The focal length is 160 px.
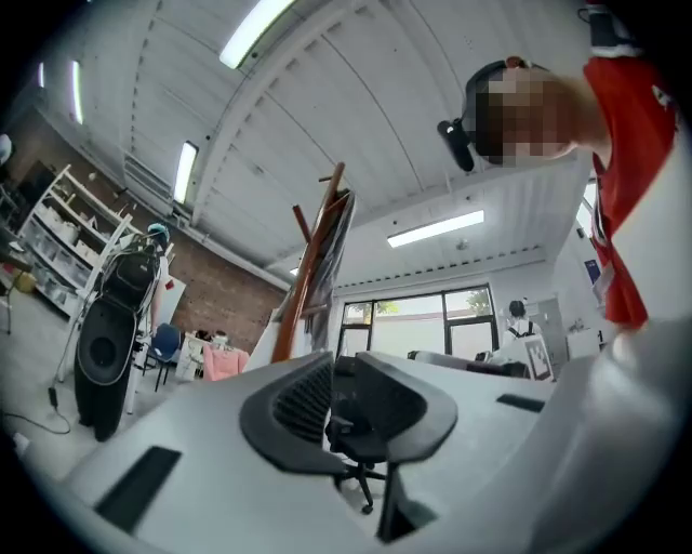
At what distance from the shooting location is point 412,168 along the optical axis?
60.60 inches

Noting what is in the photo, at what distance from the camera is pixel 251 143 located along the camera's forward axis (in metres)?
1.432

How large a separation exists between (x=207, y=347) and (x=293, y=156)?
7.400 feet

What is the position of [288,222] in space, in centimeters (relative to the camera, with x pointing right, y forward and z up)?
(-98.8, 261.5, 91.1)

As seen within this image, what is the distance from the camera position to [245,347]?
3148 mm

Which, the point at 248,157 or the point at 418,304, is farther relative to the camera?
the point at 418,304

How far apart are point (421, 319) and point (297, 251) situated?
9.858ft

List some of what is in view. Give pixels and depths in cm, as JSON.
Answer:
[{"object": "rack pole", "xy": [315, 254], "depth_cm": 37.7}]

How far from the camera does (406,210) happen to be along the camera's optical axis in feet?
6.337

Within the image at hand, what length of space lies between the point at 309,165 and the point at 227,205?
5.741ft

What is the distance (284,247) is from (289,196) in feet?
4.436

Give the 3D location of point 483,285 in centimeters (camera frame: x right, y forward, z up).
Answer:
(288.1, 282.0, -19.7)

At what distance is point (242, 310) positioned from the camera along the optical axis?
334.6 cm

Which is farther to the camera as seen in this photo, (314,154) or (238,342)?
(238,342)

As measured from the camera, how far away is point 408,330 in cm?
343.4

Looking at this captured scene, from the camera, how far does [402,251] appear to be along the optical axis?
2894 millimetres

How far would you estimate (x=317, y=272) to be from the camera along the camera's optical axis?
0.370m

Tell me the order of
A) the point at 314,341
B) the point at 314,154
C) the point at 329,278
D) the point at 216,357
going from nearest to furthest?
the point at 314,341 < the point at 329,278 < the point at 216,357 < the point at 314,154
